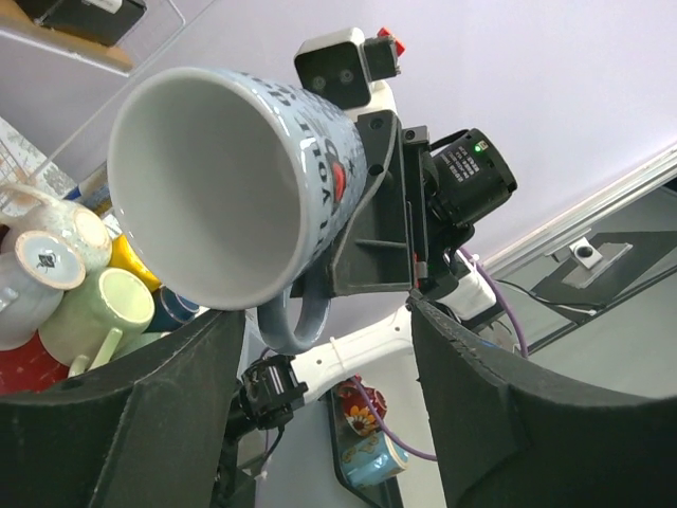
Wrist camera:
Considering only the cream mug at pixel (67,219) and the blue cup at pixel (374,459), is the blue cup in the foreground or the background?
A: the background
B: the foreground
A: the background
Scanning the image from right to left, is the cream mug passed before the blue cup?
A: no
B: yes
A: no
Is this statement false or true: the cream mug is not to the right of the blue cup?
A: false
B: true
B: true
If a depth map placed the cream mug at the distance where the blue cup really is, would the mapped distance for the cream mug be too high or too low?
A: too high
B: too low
A: too high
